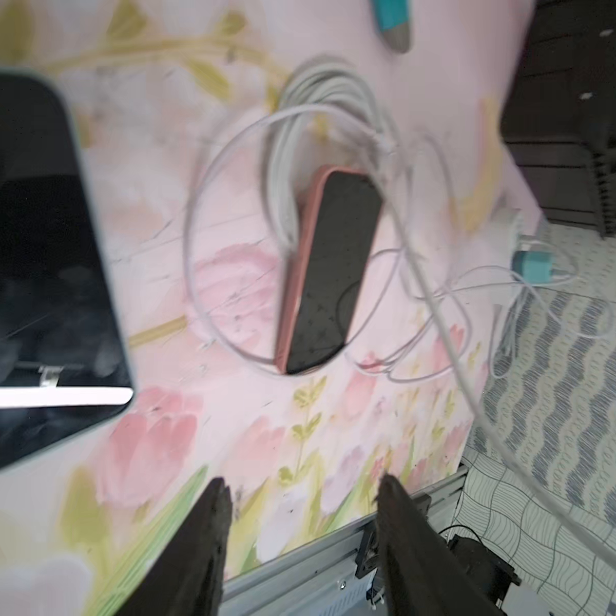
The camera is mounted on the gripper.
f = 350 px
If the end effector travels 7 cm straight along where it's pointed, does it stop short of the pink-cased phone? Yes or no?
yes

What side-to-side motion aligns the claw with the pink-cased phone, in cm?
0.3 cm to the right

